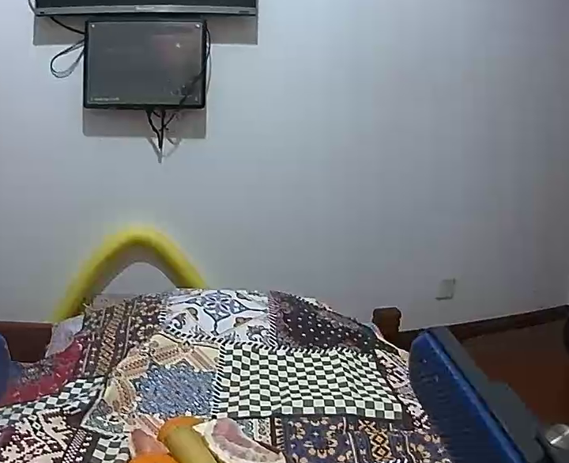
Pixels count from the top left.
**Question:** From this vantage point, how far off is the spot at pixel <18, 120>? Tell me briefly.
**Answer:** The spot at pixel <18, 120> sits 4.6 feet from the camera.

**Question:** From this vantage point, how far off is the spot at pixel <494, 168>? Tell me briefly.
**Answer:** The spot at pixel <494, 168> sits 6.2 feet from the camera.

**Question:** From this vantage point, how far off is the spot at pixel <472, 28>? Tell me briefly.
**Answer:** The spot at pixel <472, 28> sits 5.6 feet from the camera.

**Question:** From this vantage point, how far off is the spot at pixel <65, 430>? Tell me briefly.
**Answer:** The spot at pixel <65, 430> sits 1.7 feet from the camera.

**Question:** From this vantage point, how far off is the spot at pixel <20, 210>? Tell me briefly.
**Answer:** The spot at pixel <20, 210> sits 4.9 feet from the camera.

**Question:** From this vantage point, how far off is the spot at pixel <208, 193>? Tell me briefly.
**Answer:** The spot at pixel <208, 193> sits 5.4 feet from the camera.

